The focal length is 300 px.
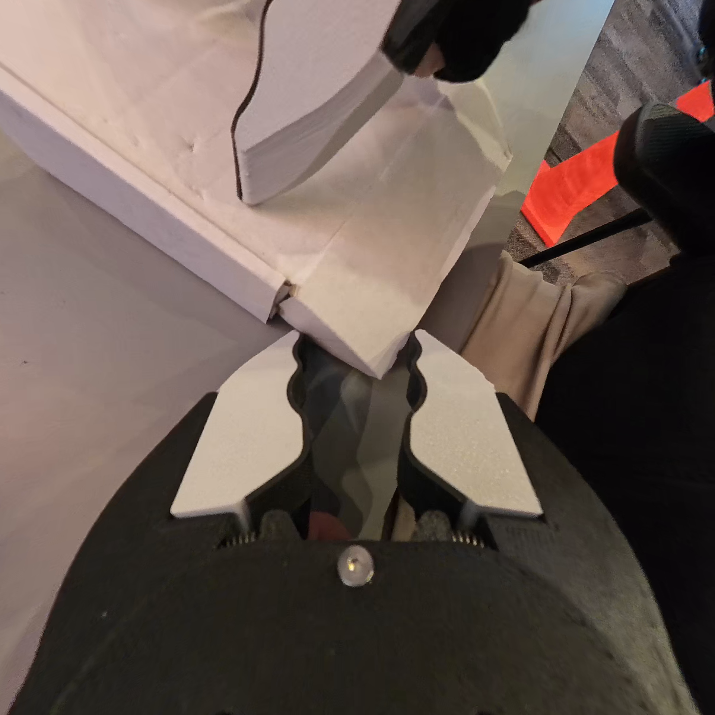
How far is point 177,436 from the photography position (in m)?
0.077

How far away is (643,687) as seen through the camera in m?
0.041

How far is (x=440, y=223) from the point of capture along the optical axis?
128mm

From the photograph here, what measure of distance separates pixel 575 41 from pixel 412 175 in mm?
336

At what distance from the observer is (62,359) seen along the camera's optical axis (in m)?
0.114

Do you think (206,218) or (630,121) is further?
(630,121)

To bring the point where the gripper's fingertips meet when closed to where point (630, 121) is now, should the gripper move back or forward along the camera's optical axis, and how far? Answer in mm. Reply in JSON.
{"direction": "forward", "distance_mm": 53}

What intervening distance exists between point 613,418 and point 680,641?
8.8 centimetres

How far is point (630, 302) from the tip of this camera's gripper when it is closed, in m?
0.240

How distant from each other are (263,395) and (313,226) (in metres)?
0.059

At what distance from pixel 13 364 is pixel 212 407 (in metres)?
0.087

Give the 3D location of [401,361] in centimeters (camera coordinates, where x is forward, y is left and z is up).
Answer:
(17.2, -2.5, -0.2)

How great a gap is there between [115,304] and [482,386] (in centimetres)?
14.4

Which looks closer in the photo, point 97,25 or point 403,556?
point 403,556

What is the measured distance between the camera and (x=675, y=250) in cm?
178.5

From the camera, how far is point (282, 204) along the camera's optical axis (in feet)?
0.330

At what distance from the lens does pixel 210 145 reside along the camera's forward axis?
3.71 inches

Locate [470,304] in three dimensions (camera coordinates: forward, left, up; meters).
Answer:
(0.196, -0.074, 0.035)

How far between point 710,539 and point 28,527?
242 millimetres

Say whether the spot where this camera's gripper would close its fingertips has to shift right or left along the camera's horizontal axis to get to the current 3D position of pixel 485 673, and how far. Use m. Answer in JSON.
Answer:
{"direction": "right", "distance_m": 0.016}

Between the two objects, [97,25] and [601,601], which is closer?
[601,601]

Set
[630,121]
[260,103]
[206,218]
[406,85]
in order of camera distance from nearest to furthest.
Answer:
[260,103], [206,218], [406,85], [630,121]

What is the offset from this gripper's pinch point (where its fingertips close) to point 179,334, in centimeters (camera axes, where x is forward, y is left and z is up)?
(-1.2, 7.7, -0.1)

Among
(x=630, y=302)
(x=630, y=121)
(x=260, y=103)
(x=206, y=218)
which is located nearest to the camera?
(x=260, y=103)

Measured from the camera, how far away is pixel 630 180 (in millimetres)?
187

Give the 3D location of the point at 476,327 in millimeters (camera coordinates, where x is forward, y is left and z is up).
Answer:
(215, -85, 21)

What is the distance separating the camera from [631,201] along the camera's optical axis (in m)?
1.645
